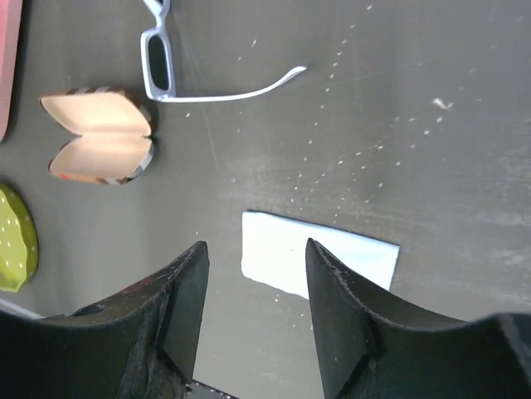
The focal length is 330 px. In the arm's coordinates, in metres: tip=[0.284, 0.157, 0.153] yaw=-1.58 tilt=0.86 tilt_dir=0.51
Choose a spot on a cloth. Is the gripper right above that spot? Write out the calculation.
Cloth: pixel (284, 251)
Going straight down, the gripper lands at: (343, 204)
Gap right in the picture ≈ -0.054 m
Gap up in the picture ≈ -0.048 m
Picture right, in the arm's axes = (cos(yaw), sin(yaw)) = (cos(-1.58), sin(-1.58)) = (-0.009, -1.000)
Picture up, in the arm's axes = (-sin(yaw), cos(yaw)) = (1.000, -0.009)
Move = gap right × picture right + gap up × picture up = -0.054 × (-0.009, -1.000) + (-0.048) × (1.000, -0.009) = (-0.048, 0.054) m
Target = tip + move = (0.284, 0.157) + (-0.048, 0.054) = (0.236, 0.211) m
Distance to move = √((-0.048)² + 0.054²) = 0.072 m
Lined up (within 0.02 m)? 0.072 ≥ 0.02, so no
